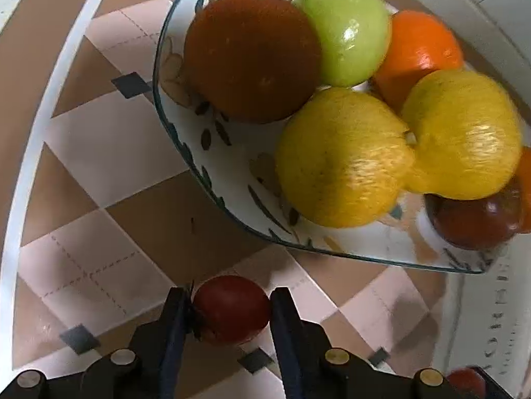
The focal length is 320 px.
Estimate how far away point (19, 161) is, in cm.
12.2
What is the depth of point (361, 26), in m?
0.114
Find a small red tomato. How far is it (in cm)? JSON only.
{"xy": [233, 310], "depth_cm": 11.1}
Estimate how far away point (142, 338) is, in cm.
8.7
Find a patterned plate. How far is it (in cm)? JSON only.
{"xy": [204, 151], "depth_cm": 12.3}
